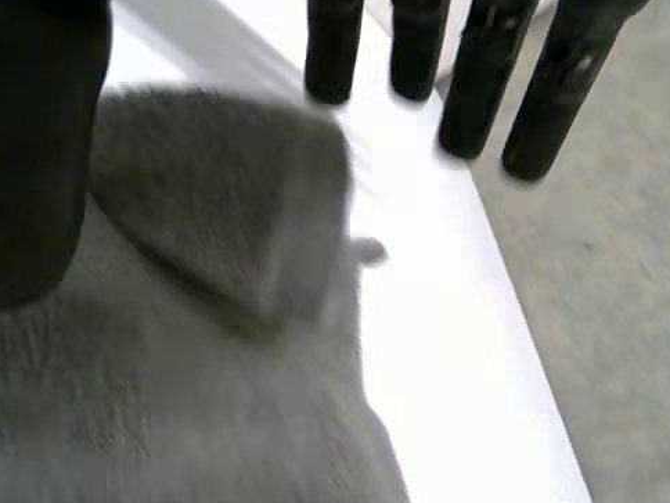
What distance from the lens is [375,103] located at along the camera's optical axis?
1.900ft

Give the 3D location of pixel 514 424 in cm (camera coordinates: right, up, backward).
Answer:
(15.8, -15.3, -48.4)

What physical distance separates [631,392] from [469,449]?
29.1 cm

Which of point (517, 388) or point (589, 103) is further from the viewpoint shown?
point (589, 103)

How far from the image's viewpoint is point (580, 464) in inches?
23.23

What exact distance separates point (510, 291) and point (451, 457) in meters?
0.34

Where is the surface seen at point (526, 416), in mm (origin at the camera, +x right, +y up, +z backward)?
(182, -157, -520)

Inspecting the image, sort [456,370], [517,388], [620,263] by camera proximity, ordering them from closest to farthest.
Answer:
[456,370] < [517,388] < [620,263]

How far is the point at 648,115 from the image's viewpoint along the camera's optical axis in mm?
664

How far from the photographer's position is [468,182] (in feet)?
2.47

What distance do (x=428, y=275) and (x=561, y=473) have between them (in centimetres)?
24.2

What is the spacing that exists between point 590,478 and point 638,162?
1.201 feet

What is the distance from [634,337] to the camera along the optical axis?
0.60 m

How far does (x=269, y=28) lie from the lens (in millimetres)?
435

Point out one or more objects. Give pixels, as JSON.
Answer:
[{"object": "grey towel", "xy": [94, 482]}]

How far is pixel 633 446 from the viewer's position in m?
0.57

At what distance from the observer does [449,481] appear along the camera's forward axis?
350mm

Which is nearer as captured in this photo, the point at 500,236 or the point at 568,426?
the point at 568,426
